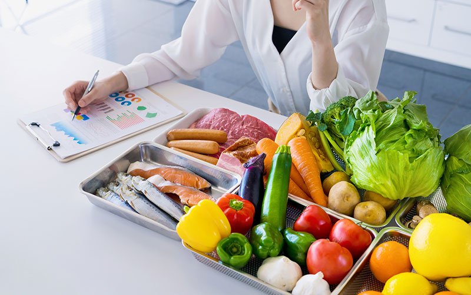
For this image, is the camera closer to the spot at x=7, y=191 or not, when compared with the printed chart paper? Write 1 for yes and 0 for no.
1
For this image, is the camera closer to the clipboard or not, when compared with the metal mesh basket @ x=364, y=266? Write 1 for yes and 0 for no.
0
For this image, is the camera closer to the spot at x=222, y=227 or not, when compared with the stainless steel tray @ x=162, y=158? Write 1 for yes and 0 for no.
1
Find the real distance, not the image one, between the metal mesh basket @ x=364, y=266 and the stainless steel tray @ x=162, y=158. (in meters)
0.41
